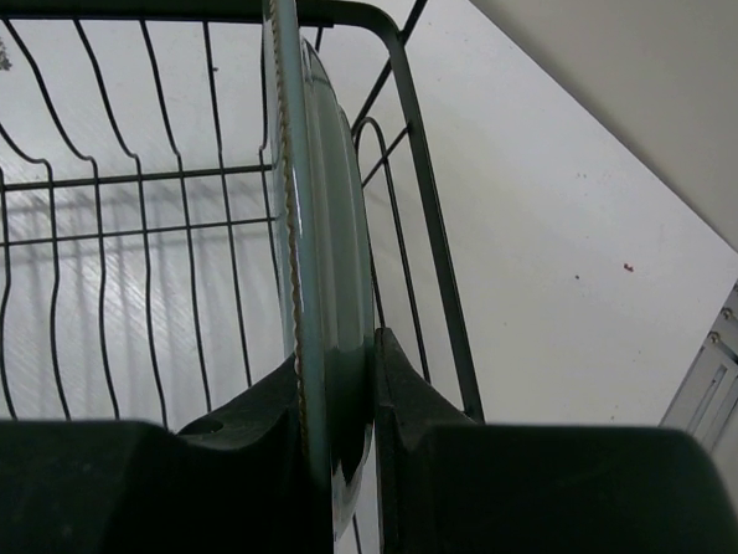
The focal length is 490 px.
Q1. In terms of distance to the camera, which is greater: the spot at pixel (199, 16) or the spot at pixel (684, 66)? Return JSON.
A1. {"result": "spot at pixel (684, 66)"}

Q2. how far away is the spot at pixel (25, 262) from the camera in this shot
(Unit: cm) Return JSON.
A2. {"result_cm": 30.8}

Q3. the spot at pixel (541, 189) vs the spot at pixel (146, 344), which is further away
Return JSON.
A3. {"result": "spot at pixel (541, 189)"}

